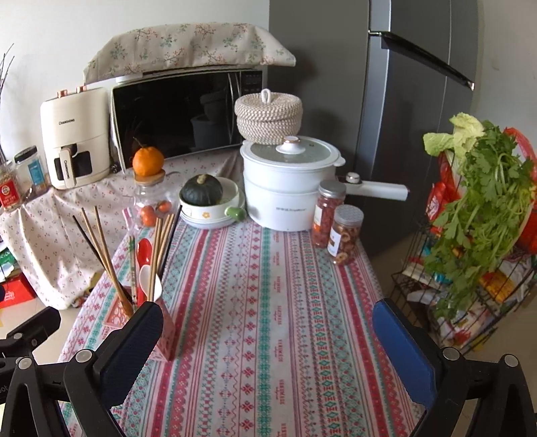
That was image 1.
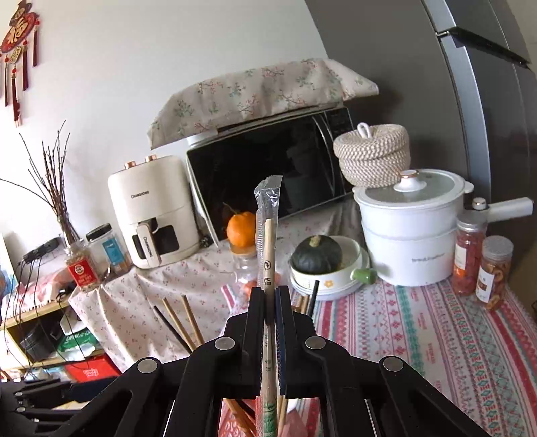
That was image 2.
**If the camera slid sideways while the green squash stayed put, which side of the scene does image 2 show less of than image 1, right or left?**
Right.

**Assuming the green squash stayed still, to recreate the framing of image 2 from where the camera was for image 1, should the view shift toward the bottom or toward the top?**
Toward the top.

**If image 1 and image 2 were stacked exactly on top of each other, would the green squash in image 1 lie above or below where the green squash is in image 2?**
Above.

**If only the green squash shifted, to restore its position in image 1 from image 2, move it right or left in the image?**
Left.

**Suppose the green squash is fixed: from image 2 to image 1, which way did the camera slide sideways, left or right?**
Right.

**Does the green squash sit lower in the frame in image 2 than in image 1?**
Yes.

